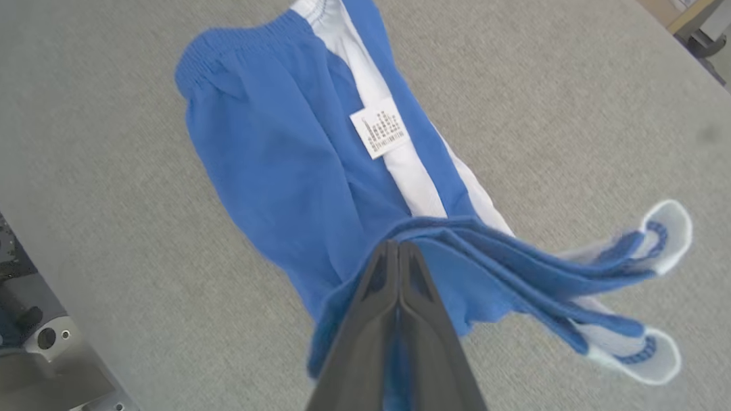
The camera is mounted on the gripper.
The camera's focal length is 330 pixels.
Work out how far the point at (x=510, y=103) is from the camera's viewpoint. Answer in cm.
Around 22.9 centimetres.
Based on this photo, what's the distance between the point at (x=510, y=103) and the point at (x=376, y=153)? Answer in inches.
Around 4.4 inches.
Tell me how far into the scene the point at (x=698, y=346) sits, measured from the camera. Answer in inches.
Around 7.7 inches.
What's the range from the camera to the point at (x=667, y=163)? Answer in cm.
Around 22.4 centimetres.
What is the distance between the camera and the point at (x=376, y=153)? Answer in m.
Around 0.187 metres.
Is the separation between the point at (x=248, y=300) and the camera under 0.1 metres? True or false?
False.
